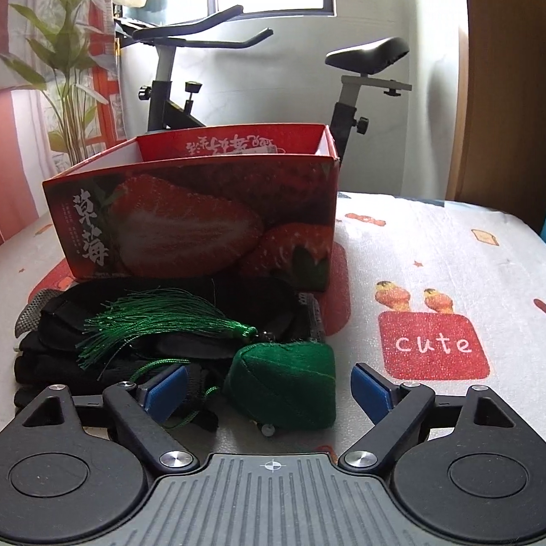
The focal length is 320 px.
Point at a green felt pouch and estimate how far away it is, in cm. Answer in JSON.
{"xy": [284, 384], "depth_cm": 16.7}
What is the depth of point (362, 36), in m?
0.80
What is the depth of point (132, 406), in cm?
7.7
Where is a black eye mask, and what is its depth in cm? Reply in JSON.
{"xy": [242, 303], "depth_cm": 23.3}
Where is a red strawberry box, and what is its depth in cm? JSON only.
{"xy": [200, 223], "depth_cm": 26.7}
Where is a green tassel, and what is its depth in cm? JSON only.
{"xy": [158, 328], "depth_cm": 20.6}
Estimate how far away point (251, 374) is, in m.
0.17
